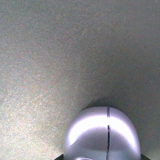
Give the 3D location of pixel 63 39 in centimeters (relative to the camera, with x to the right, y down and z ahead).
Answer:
(-1.1, -2.8, 10.0)

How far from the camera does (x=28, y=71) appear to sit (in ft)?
0.347

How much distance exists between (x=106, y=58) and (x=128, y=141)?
5.4 centimetres

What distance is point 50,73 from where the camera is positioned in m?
0.104

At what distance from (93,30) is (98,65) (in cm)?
2.3

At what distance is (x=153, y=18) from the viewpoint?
0.297 ft

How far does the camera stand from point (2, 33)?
0.104 m

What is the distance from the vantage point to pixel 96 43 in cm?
9.7

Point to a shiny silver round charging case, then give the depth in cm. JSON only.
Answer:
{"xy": [104, 133], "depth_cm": 8.0}

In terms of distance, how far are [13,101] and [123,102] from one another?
8.0 cm

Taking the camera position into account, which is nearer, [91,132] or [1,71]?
[91,132]

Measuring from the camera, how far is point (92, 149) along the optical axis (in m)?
0.079

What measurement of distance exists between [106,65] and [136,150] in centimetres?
5.6

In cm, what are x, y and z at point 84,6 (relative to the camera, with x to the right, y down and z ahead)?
(0.3, -4.9, 9.5)

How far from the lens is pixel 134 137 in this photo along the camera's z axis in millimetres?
82

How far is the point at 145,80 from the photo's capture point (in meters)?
0.096
